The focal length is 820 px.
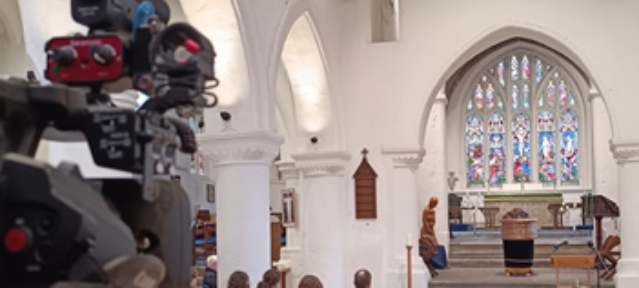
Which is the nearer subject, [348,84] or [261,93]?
[261,93]

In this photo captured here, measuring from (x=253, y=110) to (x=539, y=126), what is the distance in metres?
14.1

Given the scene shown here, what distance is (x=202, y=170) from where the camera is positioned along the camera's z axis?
82.7ft

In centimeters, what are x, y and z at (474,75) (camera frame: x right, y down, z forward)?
(414, -181, 2202)

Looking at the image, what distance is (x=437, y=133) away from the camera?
1881 centimetres

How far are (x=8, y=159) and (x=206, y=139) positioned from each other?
9052 millimetres

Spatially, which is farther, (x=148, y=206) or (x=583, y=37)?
(x=583, y=37)

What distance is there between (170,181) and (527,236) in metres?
13.1

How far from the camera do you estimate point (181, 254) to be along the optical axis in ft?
5.01

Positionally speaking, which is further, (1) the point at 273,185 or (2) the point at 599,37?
(1) the point at 273,185

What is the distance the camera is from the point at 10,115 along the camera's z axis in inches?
53.0

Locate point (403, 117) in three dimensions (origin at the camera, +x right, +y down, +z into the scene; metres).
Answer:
(1.36, -0.42, 13.33)

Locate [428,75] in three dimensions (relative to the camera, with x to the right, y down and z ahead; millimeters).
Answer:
(1761, -1094, 13285)

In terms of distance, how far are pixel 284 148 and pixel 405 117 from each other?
7340mm

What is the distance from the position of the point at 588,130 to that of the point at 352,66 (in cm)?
1057

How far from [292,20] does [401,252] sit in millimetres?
4334

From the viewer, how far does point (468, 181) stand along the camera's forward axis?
22455 millimetres

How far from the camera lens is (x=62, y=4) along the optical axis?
20.7 feet

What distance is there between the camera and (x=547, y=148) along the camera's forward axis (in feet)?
73.3

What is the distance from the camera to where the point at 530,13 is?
12993mm

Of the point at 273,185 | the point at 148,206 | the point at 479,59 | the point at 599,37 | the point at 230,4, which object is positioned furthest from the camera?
the point at 273,185

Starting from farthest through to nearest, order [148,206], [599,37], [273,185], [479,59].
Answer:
[273,185] > [479,59] > [599,37] > [148,206]

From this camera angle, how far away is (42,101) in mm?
1354
